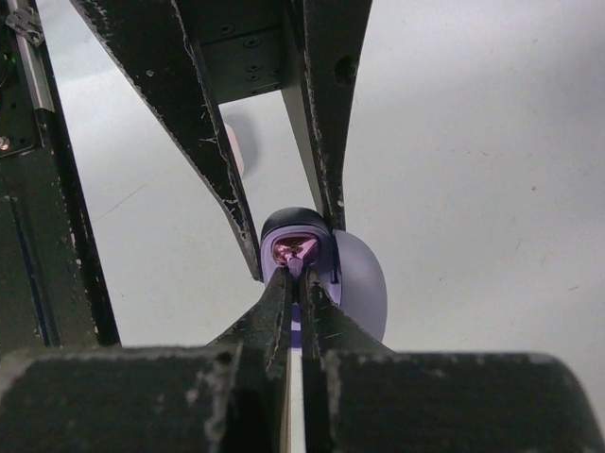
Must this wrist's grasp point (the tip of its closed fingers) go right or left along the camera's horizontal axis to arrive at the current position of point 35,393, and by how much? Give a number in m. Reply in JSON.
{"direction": "left", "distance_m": 0.020}

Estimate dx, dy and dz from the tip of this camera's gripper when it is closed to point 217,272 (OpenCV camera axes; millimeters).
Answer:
(-87, 30, 278)

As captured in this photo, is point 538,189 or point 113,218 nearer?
point 538,189

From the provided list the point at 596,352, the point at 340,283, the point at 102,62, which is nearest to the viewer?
the point at 340,283

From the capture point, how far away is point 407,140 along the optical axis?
1.341 feet

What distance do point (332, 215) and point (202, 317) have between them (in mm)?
315

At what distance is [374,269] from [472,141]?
1.025ft

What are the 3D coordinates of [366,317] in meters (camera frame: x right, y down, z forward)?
(0.023, 0.032, 0.145)

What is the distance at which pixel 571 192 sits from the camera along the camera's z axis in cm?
39.5

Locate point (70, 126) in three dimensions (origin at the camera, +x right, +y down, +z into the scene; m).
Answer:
(-0.255, -0.110, 0.442)

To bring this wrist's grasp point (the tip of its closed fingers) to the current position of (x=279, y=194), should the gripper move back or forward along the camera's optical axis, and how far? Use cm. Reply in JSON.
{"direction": "forward", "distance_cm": 27.1}

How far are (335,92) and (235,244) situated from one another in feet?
1.036

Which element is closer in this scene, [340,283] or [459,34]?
[340,283]

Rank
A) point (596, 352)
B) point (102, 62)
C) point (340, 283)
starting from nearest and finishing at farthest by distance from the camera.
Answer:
point (340, 283) → point (596, 352) → point (102, 62)

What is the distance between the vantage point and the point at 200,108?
11.9 centimetres

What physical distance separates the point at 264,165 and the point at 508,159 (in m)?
0.243

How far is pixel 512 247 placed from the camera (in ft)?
1.312

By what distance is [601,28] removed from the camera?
0.392 metres

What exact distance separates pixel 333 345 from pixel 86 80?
0.471 meters

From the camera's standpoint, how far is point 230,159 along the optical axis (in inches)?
5.28

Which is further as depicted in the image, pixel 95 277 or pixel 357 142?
pixel 95 277

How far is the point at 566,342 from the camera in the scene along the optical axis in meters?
0.395

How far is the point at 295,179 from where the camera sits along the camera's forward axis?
41.9 centimetres

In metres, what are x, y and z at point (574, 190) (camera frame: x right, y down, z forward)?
(0.264, -0.035, 0.395)

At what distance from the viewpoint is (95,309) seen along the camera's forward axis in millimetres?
441

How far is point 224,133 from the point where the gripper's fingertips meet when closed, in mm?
56

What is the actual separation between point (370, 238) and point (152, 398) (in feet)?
1.277
